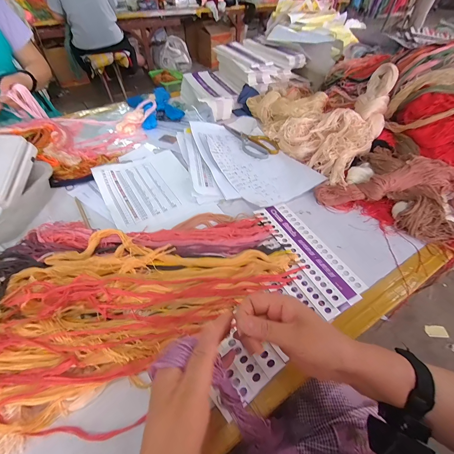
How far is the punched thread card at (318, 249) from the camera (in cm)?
46.5
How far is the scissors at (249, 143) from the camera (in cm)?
72.4
